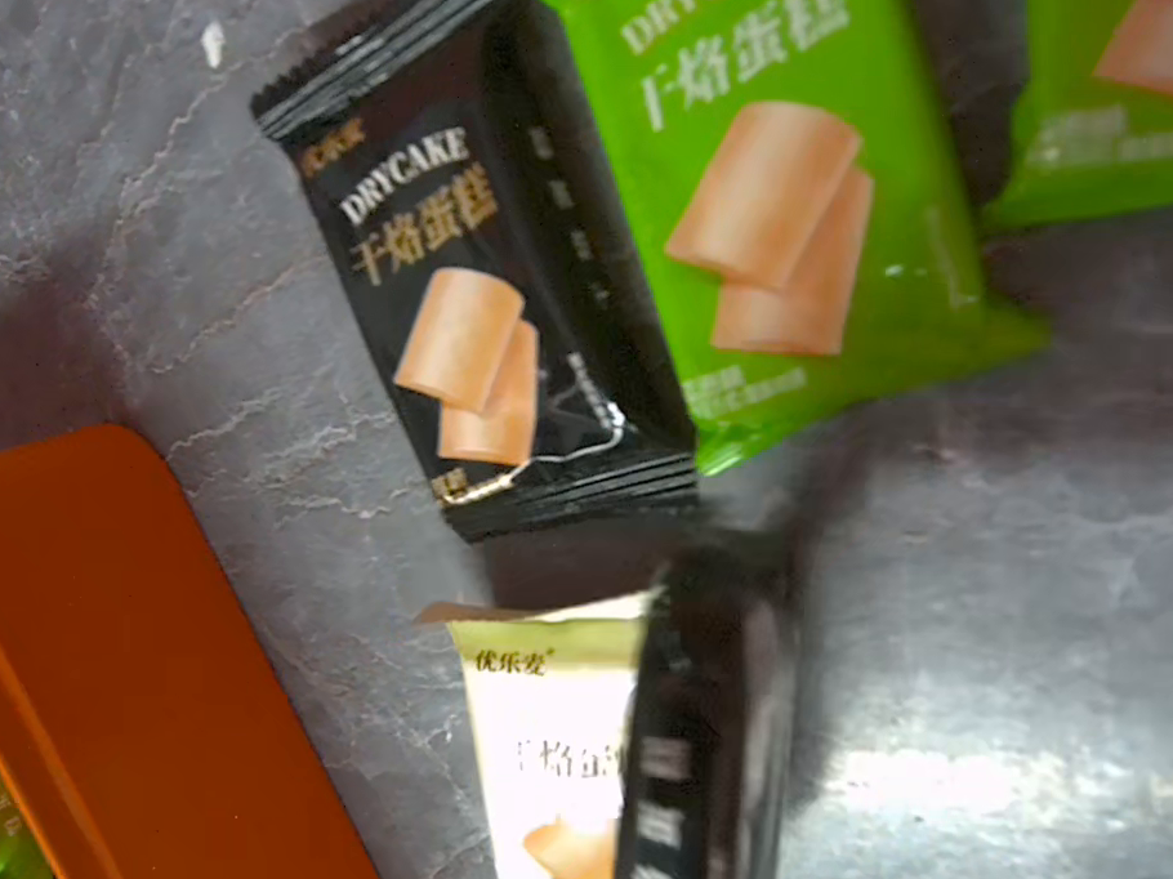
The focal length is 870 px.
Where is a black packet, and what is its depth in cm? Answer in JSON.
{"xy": [406, 124], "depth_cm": 13.8}
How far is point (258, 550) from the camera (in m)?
0.209
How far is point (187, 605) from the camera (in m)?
0.208
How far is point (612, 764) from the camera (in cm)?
15.7
